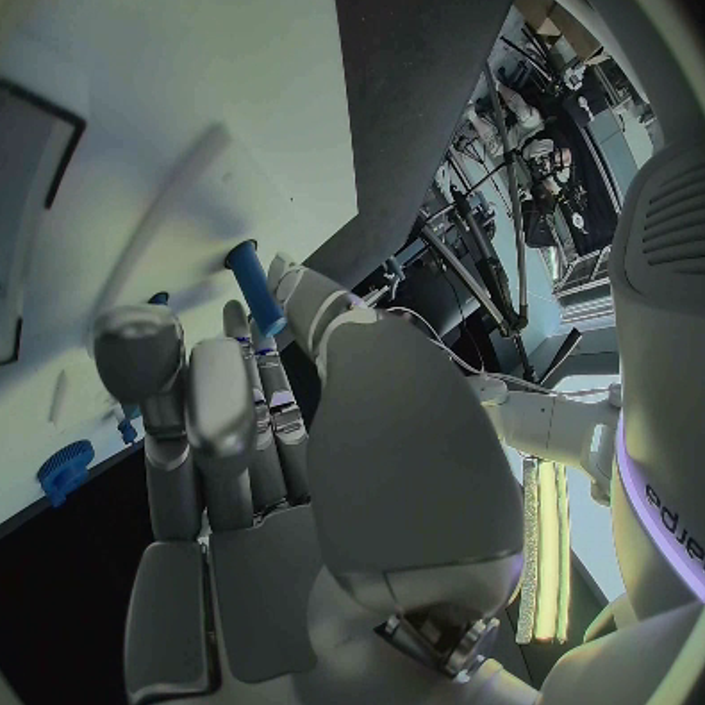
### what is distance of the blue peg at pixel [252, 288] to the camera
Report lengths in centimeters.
Estimated at 11.8 centimeters.

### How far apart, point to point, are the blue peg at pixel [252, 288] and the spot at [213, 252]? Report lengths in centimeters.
approx 2.6 centimeters

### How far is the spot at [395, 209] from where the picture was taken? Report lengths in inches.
Approximately 11.9 inches.

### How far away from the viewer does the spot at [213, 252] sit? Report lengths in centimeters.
I'd estimate 10.7 centimeters.

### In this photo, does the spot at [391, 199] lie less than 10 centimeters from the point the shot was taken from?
No.

